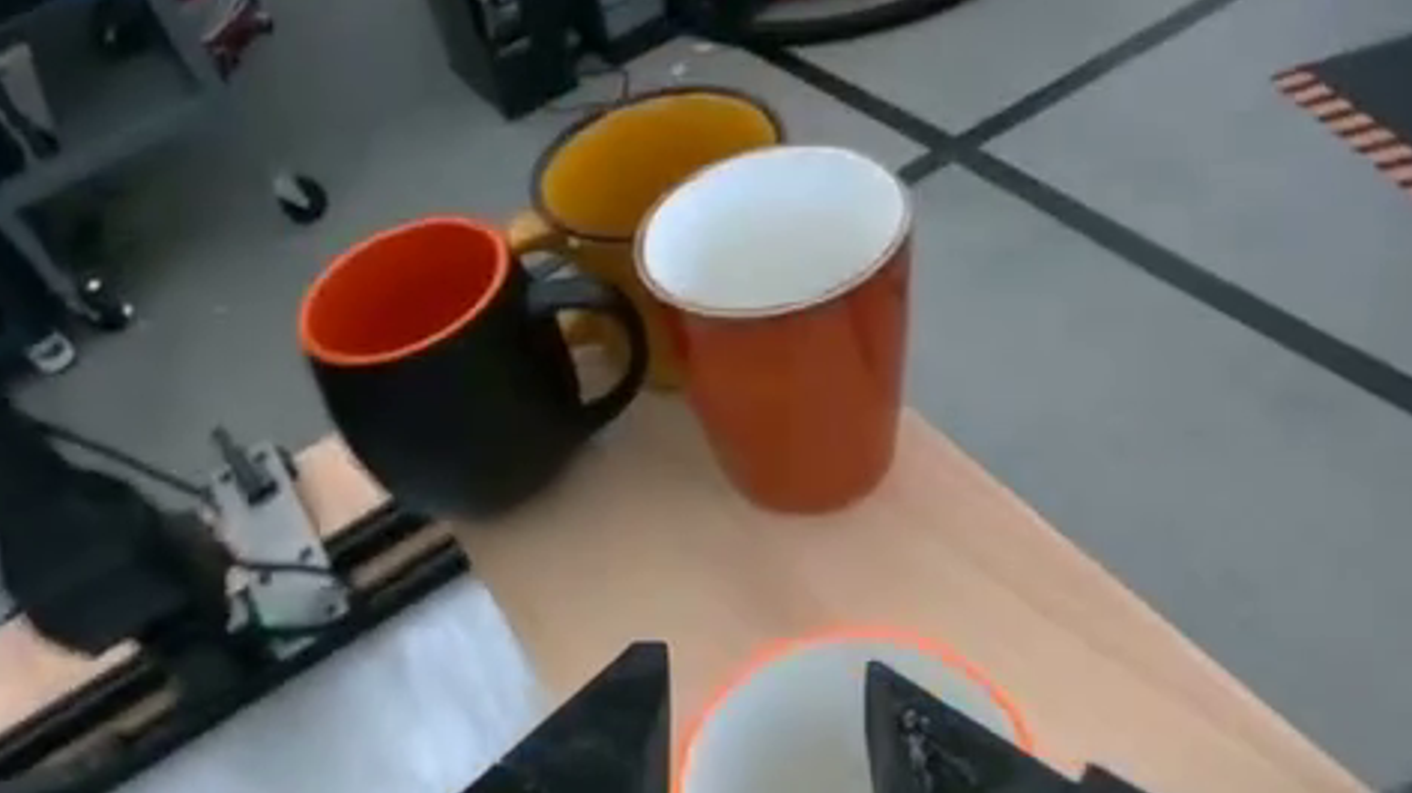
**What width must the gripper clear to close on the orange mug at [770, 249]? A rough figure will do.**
79 mm

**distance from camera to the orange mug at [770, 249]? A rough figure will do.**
322 mm

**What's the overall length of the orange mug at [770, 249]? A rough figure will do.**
135 mm

